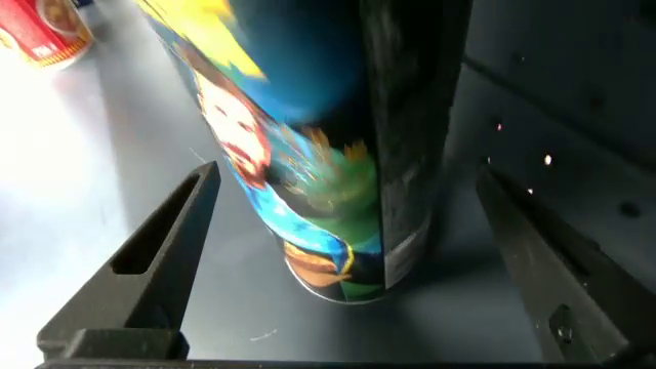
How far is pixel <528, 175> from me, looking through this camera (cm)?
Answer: approx. 13.2 centimeters
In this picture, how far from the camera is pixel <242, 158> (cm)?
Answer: approx. 8.0 centimeters
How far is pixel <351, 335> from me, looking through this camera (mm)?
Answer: approx. 153 millimeters
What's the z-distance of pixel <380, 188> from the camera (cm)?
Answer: approx. 8.2 centimeters
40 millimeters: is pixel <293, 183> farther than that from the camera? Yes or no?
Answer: yes
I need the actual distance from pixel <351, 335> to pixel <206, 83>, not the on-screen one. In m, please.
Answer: approx. 0.130 meters
